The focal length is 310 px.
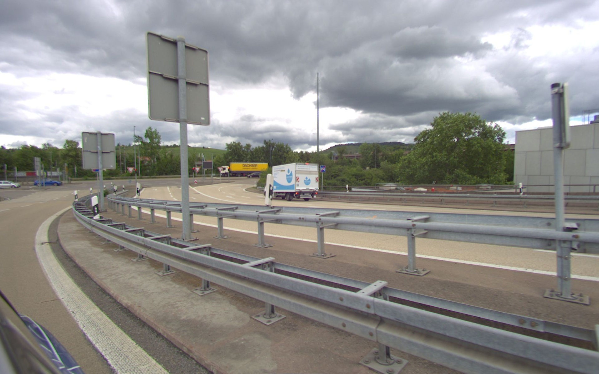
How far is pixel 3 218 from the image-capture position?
16325 millimetres

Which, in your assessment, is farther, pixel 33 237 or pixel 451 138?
pixel 451 138

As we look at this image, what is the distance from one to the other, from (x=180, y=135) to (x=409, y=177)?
55.0 metres

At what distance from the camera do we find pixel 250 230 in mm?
8144

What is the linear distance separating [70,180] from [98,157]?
3163 inches

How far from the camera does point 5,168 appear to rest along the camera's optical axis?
73317 mm

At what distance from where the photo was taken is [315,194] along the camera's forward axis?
80.8ft

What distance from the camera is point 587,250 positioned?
8.27 ft

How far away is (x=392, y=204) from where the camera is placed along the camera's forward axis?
20.1 metres

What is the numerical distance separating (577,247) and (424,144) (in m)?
58.4

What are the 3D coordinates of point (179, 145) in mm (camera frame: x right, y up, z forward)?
(-2200, 760, 5945)

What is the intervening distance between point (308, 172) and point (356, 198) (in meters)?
4.67

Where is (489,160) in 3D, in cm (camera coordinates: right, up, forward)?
(3507, 451, 5623)

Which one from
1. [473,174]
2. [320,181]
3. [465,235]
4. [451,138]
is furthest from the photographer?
[473,174]

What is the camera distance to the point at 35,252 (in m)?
7.59

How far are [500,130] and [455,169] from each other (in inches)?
357

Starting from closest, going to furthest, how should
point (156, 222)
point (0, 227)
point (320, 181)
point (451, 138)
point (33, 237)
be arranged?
point (156, 222) → point (33, 237) → point (0, 227) → point (320, 181) → point (451, 138)

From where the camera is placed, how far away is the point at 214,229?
777 centimetres

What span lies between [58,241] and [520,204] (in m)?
19.6

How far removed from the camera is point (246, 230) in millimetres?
8055

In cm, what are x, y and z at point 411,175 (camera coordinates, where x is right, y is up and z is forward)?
(2088, 186, 5567)

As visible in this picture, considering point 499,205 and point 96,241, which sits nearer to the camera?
point 96,241
